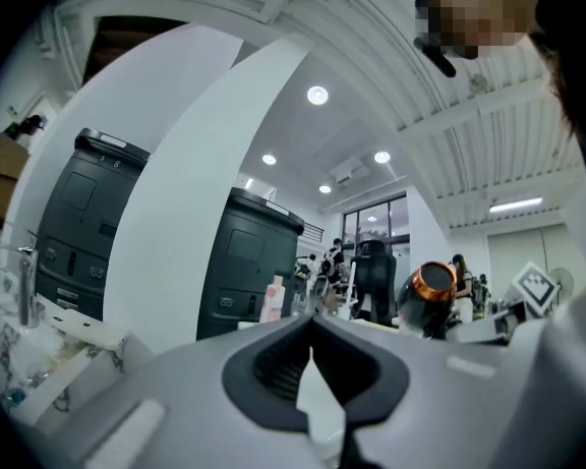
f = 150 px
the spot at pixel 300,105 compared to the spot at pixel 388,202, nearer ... spot at pixel 300,105
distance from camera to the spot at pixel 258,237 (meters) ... 0.72
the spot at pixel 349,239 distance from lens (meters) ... 6.90
